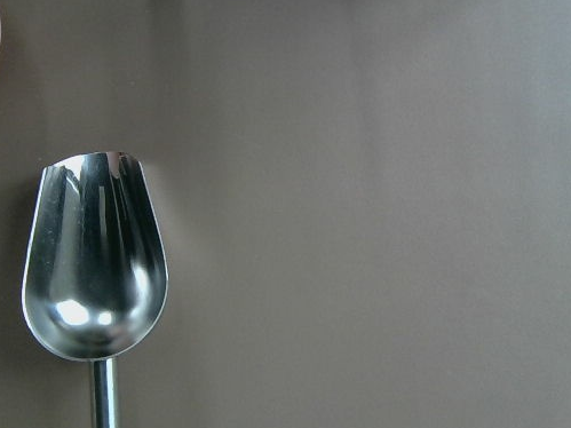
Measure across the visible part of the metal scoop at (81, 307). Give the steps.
Physical size ≈ 9.0 cm
Edge pixels: (22, 298), (157, 320)
Size in the image = √((157 - 22)² + (320 - 298)²) = 137 px
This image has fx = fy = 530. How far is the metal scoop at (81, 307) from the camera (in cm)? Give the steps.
Distance = focal length · physical size / size in the image = 530 · 9.0 / 137 = 34.8 cm
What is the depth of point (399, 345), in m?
0.401
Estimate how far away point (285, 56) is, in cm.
40.3
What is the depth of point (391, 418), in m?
0.399
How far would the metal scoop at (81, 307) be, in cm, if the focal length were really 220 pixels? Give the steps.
Distance = focal length · physical size / size in the image = 220 · 9.0 / 137 = 14.5 cm
